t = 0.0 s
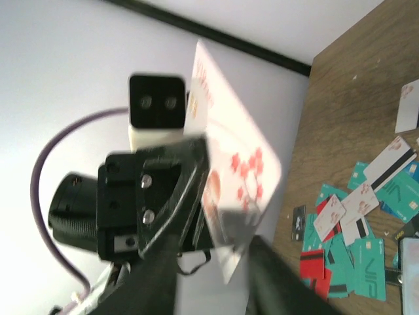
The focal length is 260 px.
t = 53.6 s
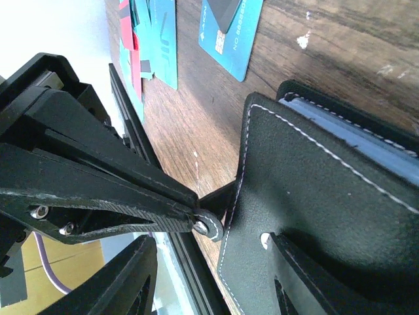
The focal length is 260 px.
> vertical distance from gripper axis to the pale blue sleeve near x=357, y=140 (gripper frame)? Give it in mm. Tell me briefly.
Looks like 48 mm up.
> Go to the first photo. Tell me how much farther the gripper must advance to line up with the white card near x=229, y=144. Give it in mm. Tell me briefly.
7 mm from the fingertips.
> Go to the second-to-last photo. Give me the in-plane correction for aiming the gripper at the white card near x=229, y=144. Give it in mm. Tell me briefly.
You'd go 5 mm right and 39 mm up.
